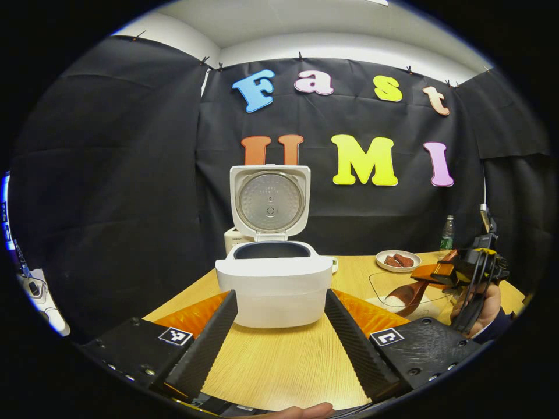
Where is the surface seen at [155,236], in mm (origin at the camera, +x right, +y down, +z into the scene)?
(-551, 132, 683)

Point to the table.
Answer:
[289, 360]

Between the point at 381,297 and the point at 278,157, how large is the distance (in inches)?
31.73

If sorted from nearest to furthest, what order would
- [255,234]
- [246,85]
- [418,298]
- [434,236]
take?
[418,298] → [255,234] → [434,236] → [246,85]

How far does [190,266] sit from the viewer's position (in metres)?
0.845

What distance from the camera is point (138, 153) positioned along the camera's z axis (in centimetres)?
57.9

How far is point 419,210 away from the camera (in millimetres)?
771

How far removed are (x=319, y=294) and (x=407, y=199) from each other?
789 millimetres

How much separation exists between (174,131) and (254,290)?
34.58 inches

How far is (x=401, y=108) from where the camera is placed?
74.0 centimetres

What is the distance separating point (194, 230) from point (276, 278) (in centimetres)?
74.4

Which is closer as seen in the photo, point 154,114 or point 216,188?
point 154,114

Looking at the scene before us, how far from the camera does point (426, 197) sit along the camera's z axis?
2.471 feet

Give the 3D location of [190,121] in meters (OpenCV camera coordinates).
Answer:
(-0.481, -0.529, 0.803)

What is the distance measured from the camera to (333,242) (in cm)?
88.3

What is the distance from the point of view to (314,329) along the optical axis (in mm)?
311

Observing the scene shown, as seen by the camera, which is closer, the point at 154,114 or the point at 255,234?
the point at 255,234

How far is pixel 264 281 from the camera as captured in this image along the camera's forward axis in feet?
0.926
